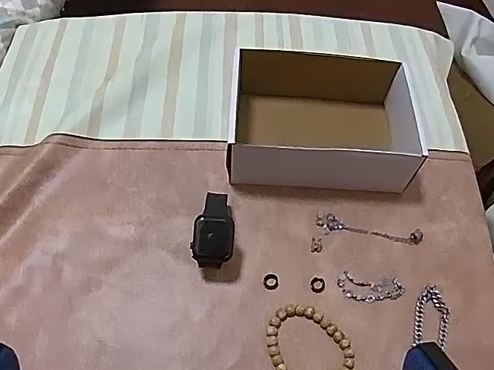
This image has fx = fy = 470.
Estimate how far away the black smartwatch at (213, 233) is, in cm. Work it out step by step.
Real span ≈ 6.7 cm
Endpoints: (210, 268), (217, 194)
Apparent span = sqrt((217 - 210)^2 + (268 - 194)^2) = 74 px
Depth = focal length * real span / apparent span = 470 * 6.7 / 74 = 42.6 cm
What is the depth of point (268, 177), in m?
0.445
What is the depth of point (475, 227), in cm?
43.1
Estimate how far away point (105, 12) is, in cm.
124.2
